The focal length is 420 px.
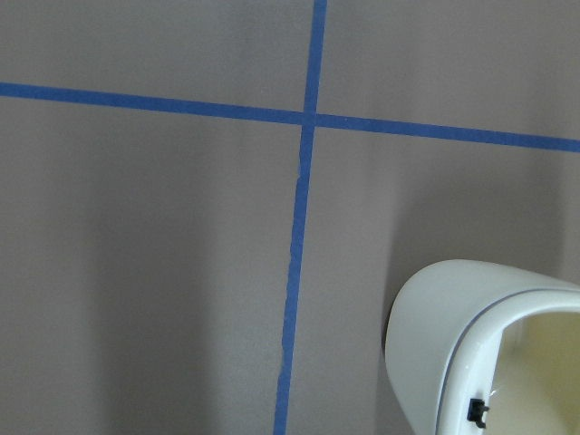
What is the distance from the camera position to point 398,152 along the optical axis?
33.1 centimetres

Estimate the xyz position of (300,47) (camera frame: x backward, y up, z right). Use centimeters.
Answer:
(-32.1, 12.9, 0.7)

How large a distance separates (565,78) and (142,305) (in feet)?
1.251

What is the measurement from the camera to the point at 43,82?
1.027ft

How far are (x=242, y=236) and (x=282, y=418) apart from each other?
153mm

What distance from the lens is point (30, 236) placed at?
32.1cm

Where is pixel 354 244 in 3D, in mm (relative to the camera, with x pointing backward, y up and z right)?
(-335, -22, 51)

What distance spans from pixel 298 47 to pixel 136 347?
0.874 feet

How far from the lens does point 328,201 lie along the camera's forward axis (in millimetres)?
331

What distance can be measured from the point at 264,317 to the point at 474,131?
0.223 meters

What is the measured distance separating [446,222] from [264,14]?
216mm

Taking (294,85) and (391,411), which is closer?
(294,85)

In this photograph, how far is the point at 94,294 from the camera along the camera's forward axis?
0.327 metres

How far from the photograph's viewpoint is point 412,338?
269 millimetres

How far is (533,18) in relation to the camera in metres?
0.328

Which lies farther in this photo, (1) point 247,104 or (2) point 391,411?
(2) point 391,411

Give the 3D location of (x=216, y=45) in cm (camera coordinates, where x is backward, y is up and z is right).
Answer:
(-31.7, 12.9, -5.7)

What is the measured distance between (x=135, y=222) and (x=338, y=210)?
6.24 inches

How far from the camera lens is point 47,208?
1.051 ft

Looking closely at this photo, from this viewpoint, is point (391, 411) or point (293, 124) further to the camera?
point (391, 411)

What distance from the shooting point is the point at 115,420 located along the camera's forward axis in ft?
1.100
